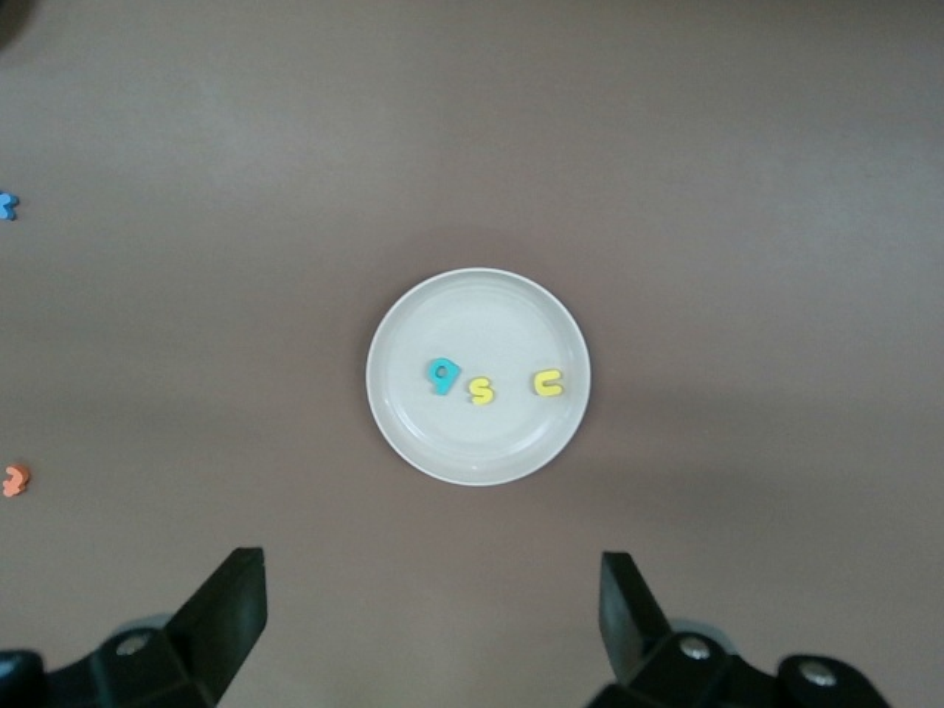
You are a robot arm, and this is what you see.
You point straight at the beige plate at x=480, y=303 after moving 18 millimeters right and 66 millimeters up.
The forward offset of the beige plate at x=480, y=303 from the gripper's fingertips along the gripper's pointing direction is 359 millimeters.
